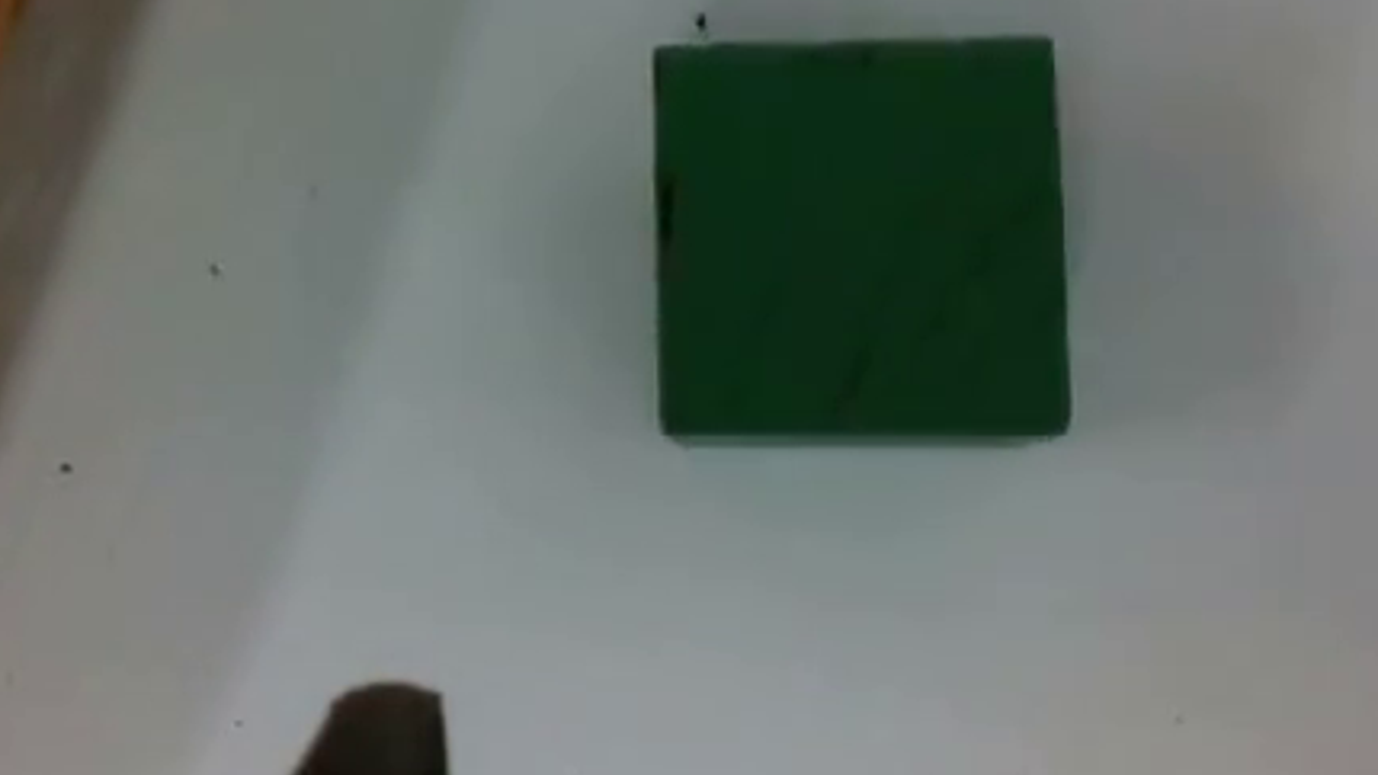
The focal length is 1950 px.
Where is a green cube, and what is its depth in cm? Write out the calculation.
Position in the image: (860, 196)
Endpoints: (657, 243), (1061, 237)
Size in the image = √((1061 − 657)² + (243 − 237)²) = 404 px
Actual size ≈ 4.8 cm
Distance = focal length × actual size ÷ size in the image = 1950 × 4.8 ÷ 404 = 23.2 cm
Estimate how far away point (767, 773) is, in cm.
27.8
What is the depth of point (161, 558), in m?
0.292
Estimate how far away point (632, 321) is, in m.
0.289
